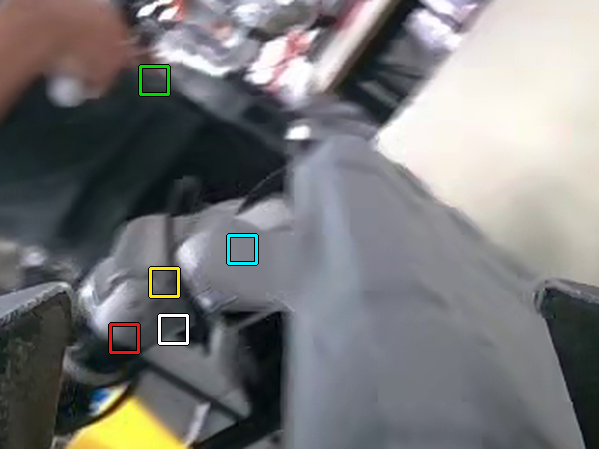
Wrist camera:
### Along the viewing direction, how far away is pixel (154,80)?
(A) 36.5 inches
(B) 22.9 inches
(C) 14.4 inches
(A) 36.5 inches

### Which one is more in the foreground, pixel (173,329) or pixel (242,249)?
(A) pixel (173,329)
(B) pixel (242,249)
(B) pixel (242,249)

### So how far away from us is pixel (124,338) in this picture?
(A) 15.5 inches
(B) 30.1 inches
(A) 15.5 inches

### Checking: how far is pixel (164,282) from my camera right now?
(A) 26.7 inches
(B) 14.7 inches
(B) 14.7 inches

